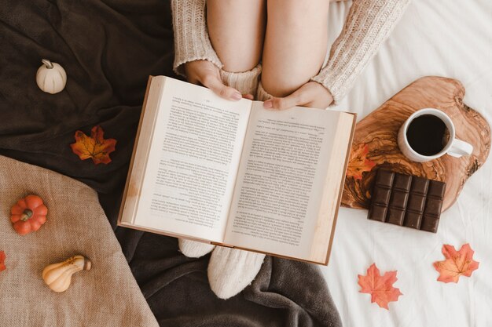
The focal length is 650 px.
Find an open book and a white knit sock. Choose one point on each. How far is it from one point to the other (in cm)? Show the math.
Open book: pixel (236, 172), depth ≈ 92.2 cm
White knit sock: pixel (232, 270), depth ≈ 107.0 cm
Offset in the image plane ≈ 16.5 cm
Depth offset = 107.0 − 92.2 = 14.8 cm
Straight-line distance = √(offset in the image plane² + depth offset²) = √(16.5² + 14.8²) = 22.2 cm
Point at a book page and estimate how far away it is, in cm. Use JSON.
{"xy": [192, 162], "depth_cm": 89.7}
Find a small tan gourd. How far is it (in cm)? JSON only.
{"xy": [64, 272], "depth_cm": 99.8}
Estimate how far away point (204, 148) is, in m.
0.900
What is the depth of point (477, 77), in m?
1.111
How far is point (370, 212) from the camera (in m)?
1.064
